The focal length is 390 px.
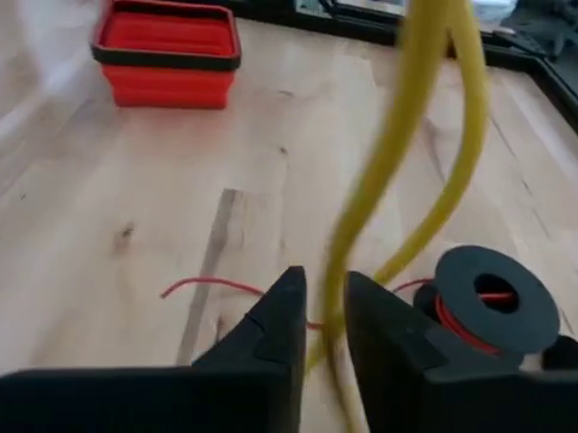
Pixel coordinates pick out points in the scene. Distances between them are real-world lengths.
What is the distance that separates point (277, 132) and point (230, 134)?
41mm

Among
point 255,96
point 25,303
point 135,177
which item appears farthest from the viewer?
point 255,96

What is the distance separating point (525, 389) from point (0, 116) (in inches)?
14.65

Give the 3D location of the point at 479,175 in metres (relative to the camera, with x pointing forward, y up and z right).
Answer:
(0.343, 0.037, 0.168)

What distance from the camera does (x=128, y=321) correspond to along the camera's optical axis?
7.95 inches

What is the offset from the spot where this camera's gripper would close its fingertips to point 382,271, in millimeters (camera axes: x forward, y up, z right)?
(124, -13, 45)

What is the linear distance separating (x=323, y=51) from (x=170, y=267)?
356 millimetres

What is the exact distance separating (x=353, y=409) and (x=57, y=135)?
280 millimetres

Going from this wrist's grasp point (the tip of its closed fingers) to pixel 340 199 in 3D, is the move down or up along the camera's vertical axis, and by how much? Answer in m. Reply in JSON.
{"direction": "up", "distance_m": 0.032}

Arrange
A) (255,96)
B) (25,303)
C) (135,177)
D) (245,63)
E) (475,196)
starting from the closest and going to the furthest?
1. (25,303)
2. (135,177)
3. (475,196)
4. (255,96)
5. (245,63)

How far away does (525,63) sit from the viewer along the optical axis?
1.715 ft

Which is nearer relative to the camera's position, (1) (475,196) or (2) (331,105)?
(1) (475,196)

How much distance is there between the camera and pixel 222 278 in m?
0.229

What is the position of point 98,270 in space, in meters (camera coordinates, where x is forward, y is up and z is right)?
(0.221, -0.030, -0.108)

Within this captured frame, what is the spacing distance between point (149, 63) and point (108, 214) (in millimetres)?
129

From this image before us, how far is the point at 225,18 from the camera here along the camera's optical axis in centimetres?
38.1

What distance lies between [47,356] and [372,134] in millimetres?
299

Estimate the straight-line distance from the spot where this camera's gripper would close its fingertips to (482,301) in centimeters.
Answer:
13.4

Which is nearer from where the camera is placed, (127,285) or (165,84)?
(127,285)

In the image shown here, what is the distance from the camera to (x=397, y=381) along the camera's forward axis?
6.7 centimetres

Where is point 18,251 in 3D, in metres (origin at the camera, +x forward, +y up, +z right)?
(0.221, -0.020, -0.154)

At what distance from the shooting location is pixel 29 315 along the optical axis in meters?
0.196

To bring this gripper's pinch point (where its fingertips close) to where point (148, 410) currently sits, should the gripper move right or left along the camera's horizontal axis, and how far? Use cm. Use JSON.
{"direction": "left", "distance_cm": 2.4}

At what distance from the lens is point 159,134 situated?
31.5 centimetres

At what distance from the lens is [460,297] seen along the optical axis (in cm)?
20.5

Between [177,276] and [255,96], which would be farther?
[255,96]

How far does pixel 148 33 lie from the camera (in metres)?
0.379
